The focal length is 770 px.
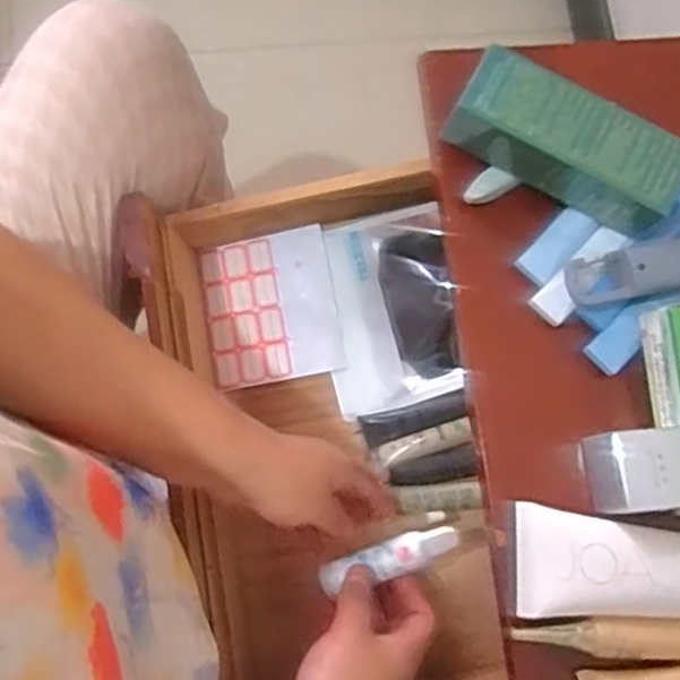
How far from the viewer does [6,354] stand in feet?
1.243

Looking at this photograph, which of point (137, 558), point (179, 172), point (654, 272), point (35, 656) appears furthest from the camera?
point (179, 172)

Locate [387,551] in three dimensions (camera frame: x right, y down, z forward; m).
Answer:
(0.030, 0.139, 0.522)

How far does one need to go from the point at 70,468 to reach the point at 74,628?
8.2 cm

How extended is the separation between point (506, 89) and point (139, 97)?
0.869 ft

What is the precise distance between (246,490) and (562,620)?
0.188 m

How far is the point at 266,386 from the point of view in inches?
23.97

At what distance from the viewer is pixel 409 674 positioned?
469 millimetres

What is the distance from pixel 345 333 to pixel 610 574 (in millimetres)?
258

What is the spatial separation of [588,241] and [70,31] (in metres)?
0.391

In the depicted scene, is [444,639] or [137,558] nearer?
[137,558]

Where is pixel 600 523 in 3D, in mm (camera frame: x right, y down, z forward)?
(144, 102, 452)

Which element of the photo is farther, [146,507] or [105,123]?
[105,123]

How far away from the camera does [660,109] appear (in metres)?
0.539

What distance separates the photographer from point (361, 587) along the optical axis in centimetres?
50.0

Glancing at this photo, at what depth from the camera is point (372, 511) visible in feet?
1.767

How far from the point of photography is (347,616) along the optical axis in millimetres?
471

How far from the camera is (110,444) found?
1.414ft

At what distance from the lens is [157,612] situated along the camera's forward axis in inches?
16.63

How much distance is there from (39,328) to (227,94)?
2.292ft

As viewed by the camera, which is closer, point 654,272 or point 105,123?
point 654,272

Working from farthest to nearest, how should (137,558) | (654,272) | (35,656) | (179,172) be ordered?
(179,172)
(654,272)
(137,558)
(35,656)

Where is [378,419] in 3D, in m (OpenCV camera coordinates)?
(0.027, 0.059, 0.588)
